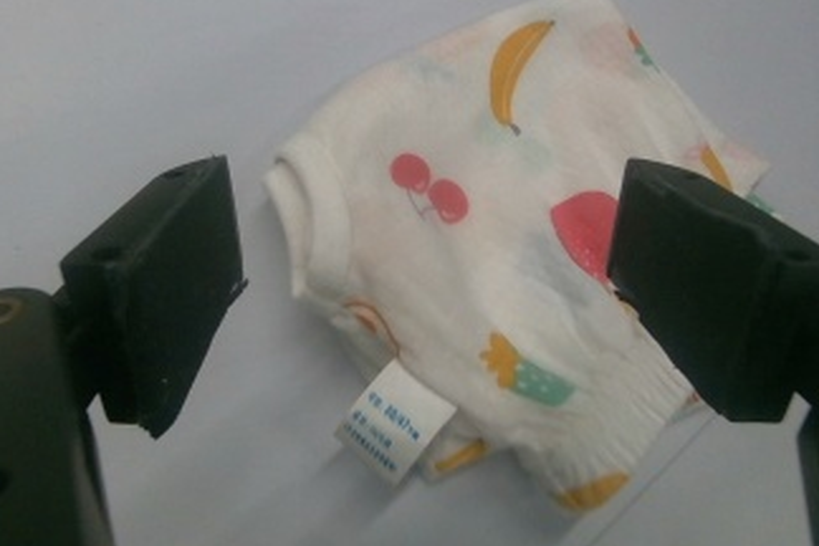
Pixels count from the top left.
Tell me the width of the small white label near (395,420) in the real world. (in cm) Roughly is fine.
2 centimeters

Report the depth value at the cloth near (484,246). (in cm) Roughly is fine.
17 centimeters

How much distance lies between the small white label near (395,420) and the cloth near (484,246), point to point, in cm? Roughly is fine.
7 centimeters

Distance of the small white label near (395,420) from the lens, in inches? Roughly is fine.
5 inches

